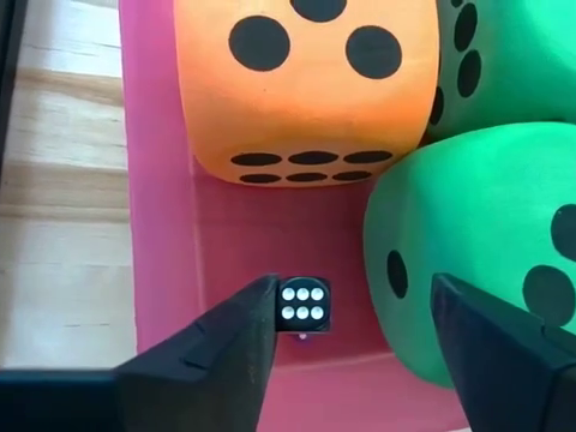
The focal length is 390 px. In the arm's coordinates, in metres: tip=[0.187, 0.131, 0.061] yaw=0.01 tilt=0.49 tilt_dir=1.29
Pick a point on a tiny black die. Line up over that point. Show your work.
Tiny black die: at (305, 304)
Spot straight below the gripper: (321, 278)
Gap right in the image ≈ -0.016 m
Gap up in the image ≈ -0.003 m
Image right, in the arm's axes = (cos(yaw), sin(yaw)) = (cos(0.01), sin(0.01)) = (1.000, 0.010)
Image up, in the arm's axes = (-sin(yaw), cos(yaw)) = (-0.010, 1.000)
Move = gap right × image right + gap up × image up = -0.016 × (1.000, 0.010) + (-0.003) × (-0.010, 1.000) = (-0.016, -0.003) m
Goal = tip + move = (0.187, 0.131) + (-0.016, -0.003) = (0.171, 0.128) m
Length of the move = √((-0.016)² + (-0.003)²) = 0.016 m
Lined up before moving (within 0.02 m)? 0.016 < 0.02, so yes
